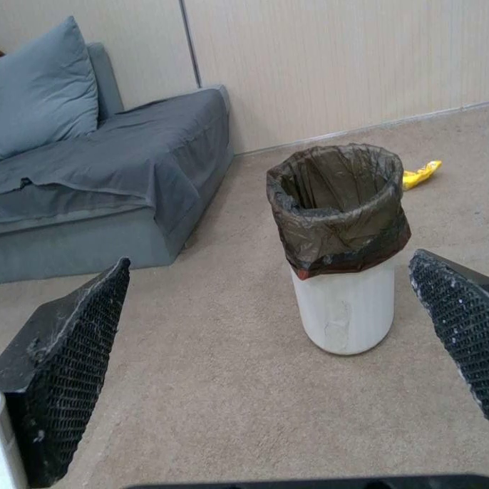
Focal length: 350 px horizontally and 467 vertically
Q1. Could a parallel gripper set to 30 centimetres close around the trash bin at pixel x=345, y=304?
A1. Yes

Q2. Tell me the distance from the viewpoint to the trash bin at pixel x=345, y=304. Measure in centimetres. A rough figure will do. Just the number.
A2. 65

